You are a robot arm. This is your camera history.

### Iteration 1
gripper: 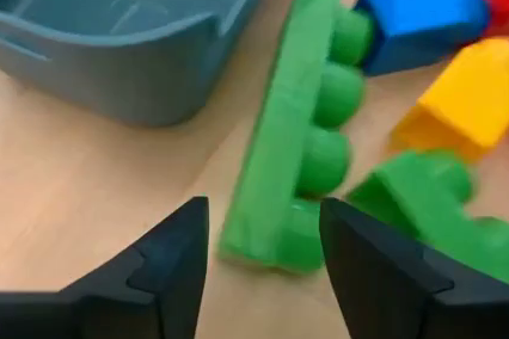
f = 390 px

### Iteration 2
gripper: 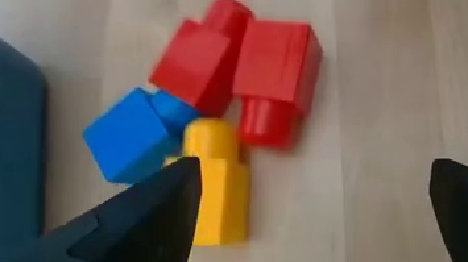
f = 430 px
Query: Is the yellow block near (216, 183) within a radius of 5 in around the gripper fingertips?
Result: Yes
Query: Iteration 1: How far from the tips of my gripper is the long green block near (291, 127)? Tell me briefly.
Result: The long green block near (291, 127) sits 1.7 in from the gripper's fingertips.
